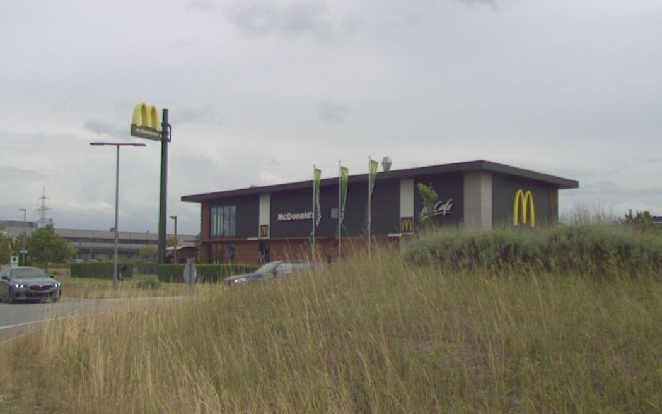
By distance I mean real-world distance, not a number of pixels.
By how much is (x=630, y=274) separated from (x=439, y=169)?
41495 millimetres

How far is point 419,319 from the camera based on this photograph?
6.78 meters

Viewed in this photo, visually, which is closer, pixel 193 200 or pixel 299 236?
pixel 299 236

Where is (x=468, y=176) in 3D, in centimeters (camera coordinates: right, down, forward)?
(1074, -231, 5029)

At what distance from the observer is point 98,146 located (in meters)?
28.8

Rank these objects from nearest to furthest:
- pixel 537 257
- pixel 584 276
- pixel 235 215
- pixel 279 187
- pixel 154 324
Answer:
pixel 584 276 < pixel 537 257 < pixel 154 324 < pixel 279 187 < pixel 235 215

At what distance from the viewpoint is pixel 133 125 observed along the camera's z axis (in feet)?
240

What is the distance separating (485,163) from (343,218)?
13.0 m

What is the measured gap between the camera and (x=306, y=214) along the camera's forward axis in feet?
205

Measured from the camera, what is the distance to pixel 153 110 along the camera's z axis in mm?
75326

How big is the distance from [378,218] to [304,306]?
48014 mm

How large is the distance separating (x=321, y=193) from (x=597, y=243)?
4834 centimetres

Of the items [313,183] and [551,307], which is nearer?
[551,307]

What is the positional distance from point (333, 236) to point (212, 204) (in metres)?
20.0

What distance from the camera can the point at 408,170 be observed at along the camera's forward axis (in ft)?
171

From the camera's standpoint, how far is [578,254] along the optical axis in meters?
9.27

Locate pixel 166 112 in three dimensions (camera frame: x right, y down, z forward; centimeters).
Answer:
(-2042, -1134, 7688)

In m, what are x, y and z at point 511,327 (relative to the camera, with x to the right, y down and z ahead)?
(1.85, 1.21, 6.61)

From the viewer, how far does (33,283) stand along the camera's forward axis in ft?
81.5

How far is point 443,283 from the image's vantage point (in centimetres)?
903

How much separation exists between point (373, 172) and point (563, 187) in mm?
18296

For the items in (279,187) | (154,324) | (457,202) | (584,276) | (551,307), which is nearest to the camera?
(551,307)

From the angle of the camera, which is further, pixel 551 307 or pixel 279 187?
pixel 279 187
